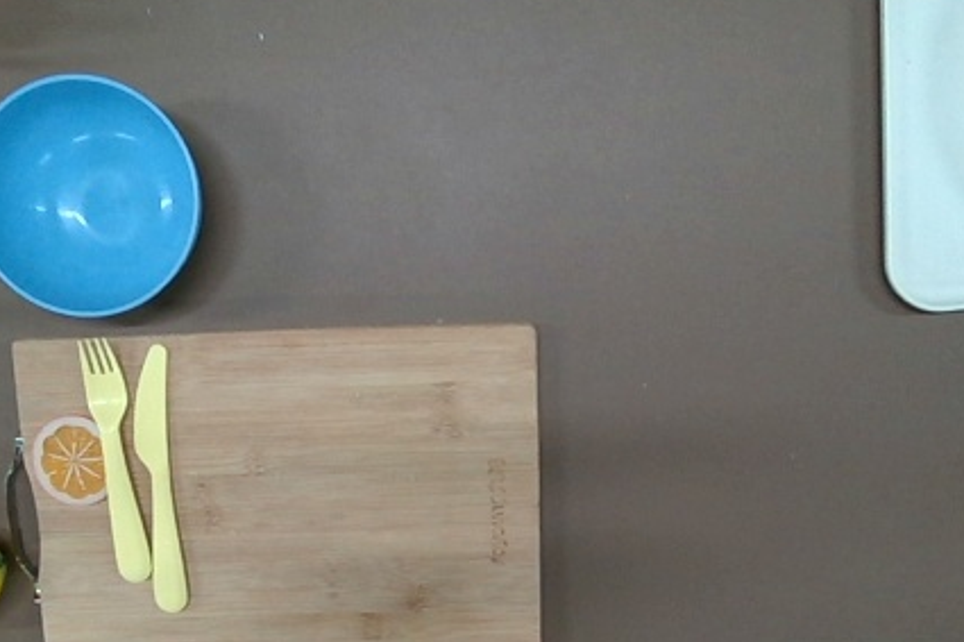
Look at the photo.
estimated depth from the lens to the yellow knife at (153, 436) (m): 0.553
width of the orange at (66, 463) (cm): 4.6
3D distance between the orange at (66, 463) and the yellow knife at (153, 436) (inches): 2.3
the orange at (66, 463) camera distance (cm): 55.6
